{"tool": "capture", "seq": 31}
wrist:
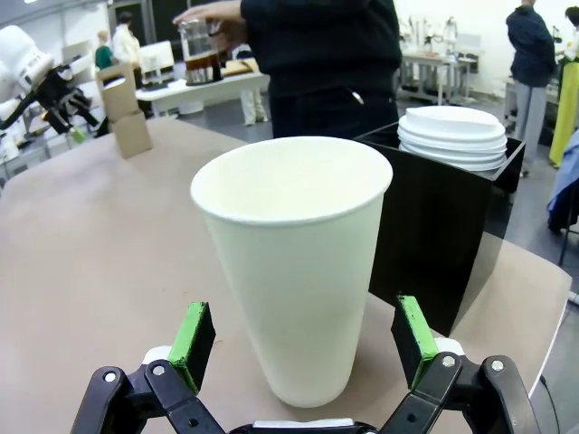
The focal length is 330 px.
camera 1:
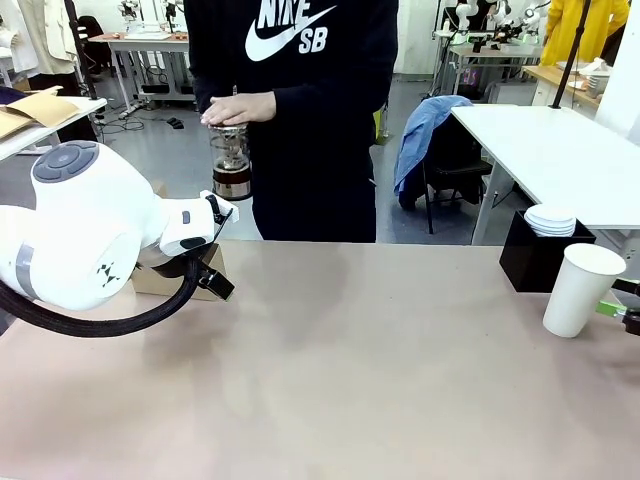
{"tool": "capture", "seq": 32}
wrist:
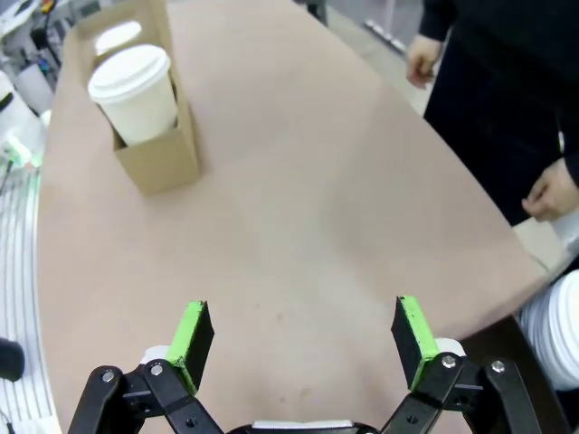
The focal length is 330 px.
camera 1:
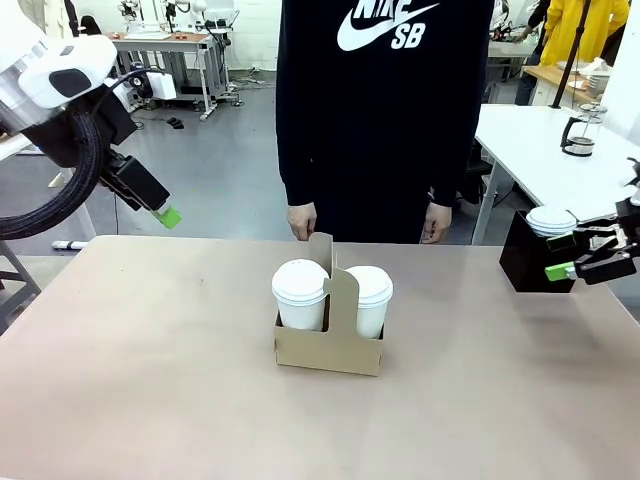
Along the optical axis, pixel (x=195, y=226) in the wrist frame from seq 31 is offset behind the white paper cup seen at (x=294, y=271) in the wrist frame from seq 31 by 30.3 centimeters.
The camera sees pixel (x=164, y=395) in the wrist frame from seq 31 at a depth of 8.1 centimeters.
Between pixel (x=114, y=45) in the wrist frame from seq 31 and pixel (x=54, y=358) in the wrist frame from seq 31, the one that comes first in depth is pixel (x=54, y=358) in the wrist frame from seq 31.
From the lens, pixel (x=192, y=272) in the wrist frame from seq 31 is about 34.5 centimeters away.
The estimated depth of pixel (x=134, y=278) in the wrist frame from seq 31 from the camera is 34.2 centimeters.
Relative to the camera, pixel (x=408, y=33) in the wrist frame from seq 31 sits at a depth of 447.9 centimeters.
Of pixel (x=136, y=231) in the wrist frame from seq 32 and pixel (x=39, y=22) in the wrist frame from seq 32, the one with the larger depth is pixel (x=39, y=22) in the wrist frame from seq 32.
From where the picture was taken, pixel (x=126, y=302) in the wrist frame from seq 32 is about 33.9 centimeters away.
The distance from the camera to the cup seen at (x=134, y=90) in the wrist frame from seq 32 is 27.3 centimeters.
